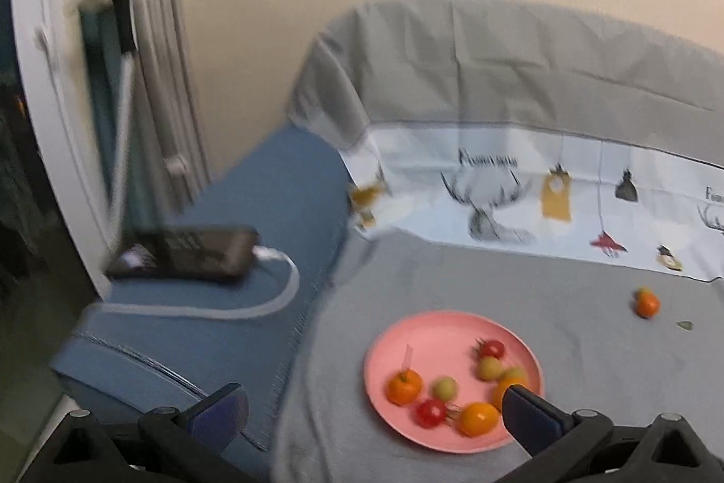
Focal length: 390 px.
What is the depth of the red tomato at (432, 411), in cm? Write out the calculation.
True size ≈ 3.4 cm
Edges: (416, 422), (444, 405)
Size in the image = √((444 − 416)² + (422 − 405)²) = 33 px
Depth = focal length × true size / size in the image = 390 × 3.4 / 33 = 40.2 cm
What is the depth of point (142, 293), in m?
0.314
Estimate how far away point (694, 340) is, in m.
0.454
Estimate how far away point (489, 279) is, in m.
0.588
